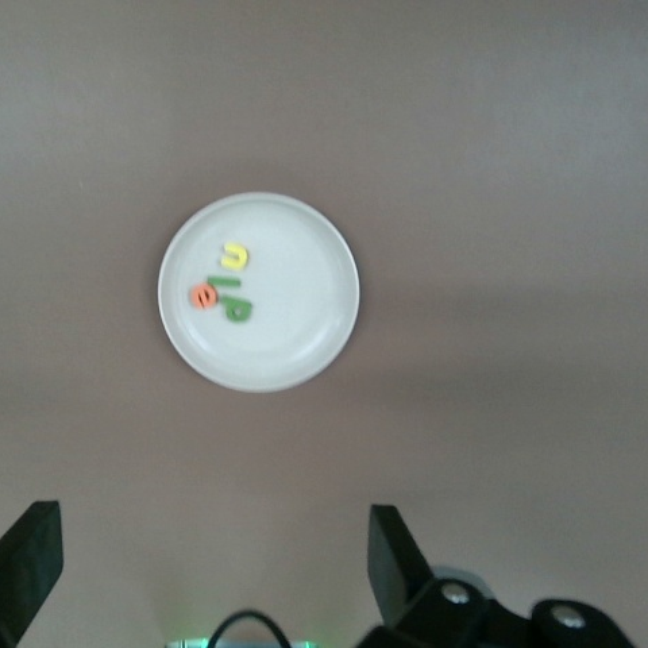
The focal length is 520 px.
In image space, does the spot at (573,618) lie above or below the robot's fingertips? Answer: below
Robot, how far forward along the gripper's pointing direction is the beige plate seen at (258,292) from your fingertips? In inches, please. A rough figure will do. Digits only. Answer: 15
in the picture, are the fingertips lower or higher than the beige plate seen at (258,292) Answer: lower
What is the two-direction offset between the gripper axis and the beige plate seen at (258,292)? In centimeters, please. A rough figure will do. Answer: 2 to the right, 5 up
